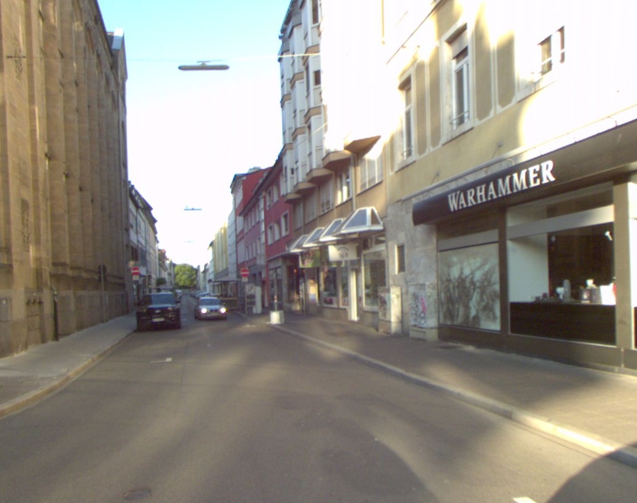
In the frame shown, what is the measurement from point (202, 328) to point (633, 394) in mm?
19723

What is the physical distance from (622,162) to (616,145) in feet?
0.96

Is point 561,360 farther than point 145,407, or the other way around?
point 561,360

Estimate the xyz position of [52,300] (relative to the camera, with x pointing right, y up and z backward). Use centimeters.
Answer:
(-917, -169, -1774)

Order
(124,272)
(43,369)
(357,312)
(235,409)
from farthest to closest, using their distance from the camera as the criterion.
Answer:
1. (124,272)
2. (357,312)
3. (43,369)
4. (235,409)

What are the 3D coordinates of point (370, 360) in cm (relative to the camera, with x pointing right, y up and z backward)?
(118, -256, -1232)

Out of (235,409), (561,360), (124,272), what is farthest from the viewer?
(124,272)

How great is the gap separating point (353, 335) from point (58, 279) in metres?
11.9

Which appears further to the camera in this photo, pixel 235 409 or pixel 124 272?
pixel 124 272

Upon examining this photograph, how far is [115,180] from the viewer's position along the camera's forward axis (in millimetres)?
37908

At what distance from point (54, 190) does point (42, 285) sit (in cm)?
558

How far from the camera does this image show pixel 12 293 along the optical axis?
13796mm

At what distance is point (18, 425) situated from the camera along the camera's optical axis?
7.11m

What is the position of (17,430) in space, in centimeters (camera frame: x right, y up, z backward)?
(-415, -245, -691)

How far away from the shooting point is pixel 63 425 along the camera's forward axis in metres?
7.00

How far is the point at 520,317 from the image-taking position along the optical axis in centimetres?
1083

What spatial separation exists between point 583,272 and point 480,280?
6022 mm

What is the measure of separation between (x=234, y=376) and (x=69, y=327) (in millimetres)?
13013

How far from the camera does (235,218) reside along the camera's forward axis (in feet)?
232

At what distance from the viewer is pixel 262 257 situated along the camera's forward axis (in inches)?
1695

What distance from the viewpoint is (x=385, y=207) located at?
18.2m

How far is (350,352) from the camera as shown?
13.9 meters
